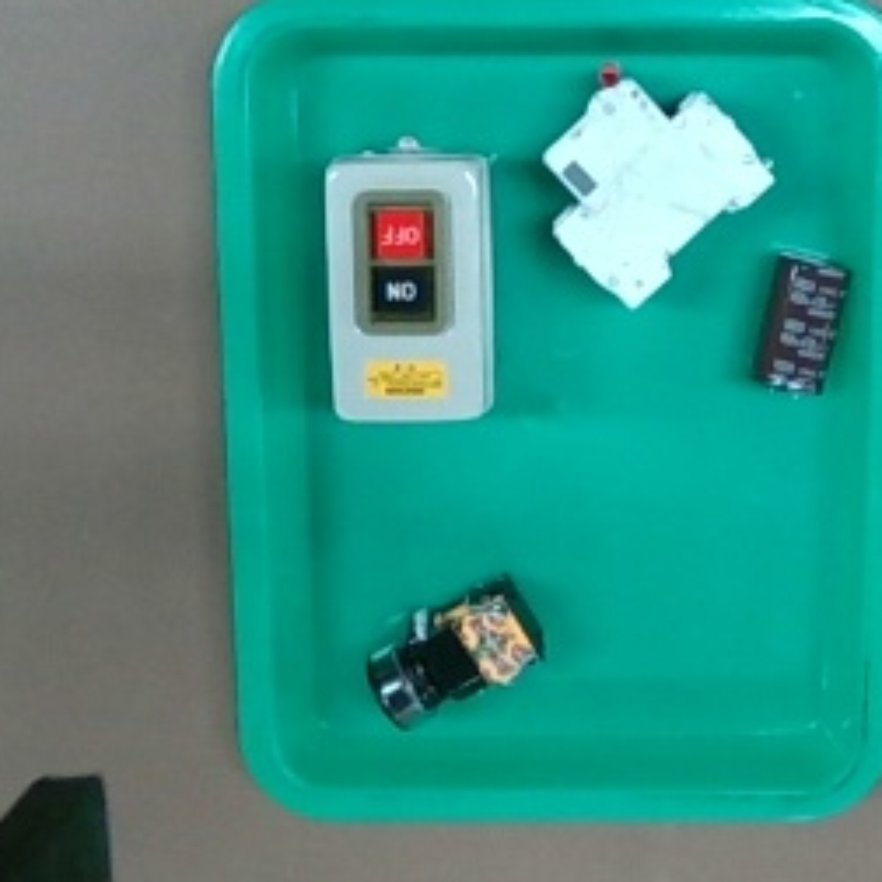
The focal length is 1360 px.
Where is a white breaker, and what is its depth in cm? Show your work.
Location: (659, 187)
Edge pixels: (565, 248), (719, 105)
Span in the image = √((719 − 565)² + (248 − 105)²) = 210 px
Physical span ≈ 7.8 cm
Depth = focal length × physical span / span in the image = 1360 × 7.8 / 210 = 50.5 cm
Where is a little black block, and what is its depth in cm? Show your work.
Location: (806, 320)
Edge pixels: (788, 390), (816, 256)
Span in the image = √((816 − 788)² + (390 − 256)²) = 137 px
Physical span ≈ 5.3 cm
Depth = focal length × physical span / span in the image = 1360 × 5.3 / 137 = 52.6 cm
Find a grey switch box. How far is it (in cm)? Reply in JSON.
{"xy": [407, 292], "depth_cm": 49.3}
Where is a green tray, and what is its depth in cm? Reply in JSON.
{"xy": [257, 586], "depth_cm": 53.3}
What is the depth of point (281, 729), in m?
0.545
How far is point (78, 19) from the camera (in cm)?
53.0
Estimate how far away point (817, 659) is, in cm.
56.5
